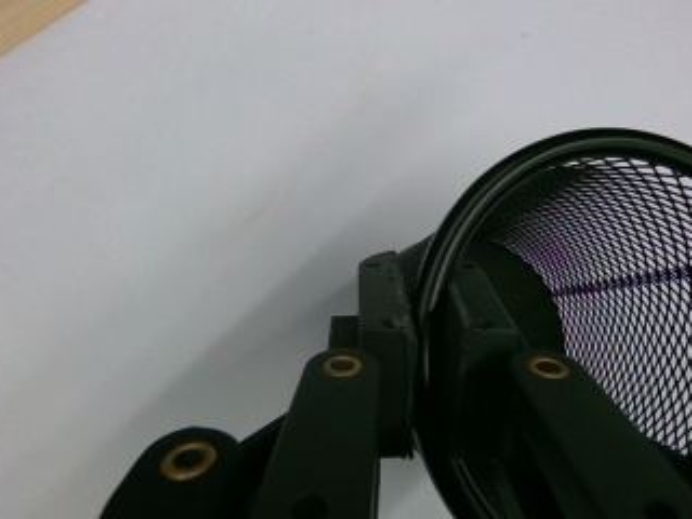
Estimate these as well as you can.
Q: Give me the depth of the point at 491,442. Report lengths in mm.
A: I'd say 80 millimetres.
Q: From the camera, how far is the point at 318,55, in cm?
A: 25 centimetres.
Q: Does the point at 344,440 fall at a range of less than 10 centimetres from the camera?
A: yes
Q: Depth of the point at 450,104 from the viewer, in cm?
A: Roughly 24 centimetres from the viewpoint.
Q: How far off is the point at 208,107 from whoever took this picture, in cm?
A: Its depth is about 24 centimetres.
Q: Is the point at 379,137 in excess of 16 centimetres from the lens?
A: yes
